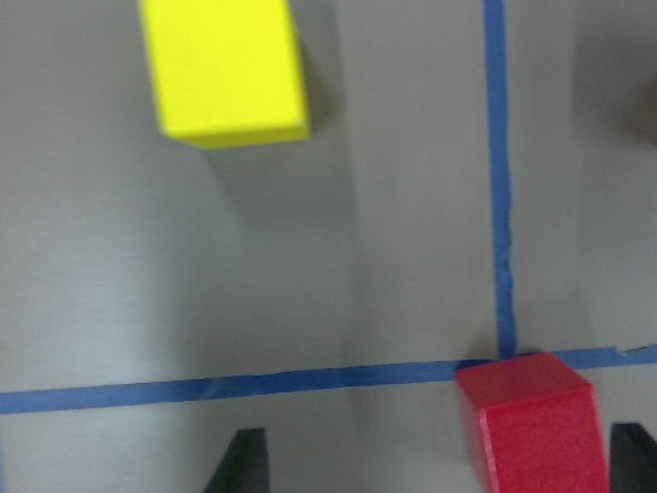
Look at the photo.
Q: What's the along-axis gap between the gripper tips and the red block @ x=530, y=416? Measure in inches. Format: JSON
A: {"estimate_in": 2.3}
Q: Could you work out how far sideways the hand must move to line up with the red block @ x=530, y=416? Measure in inches. Format: JSON Use signs: + is left.
A: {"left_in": -1.6}
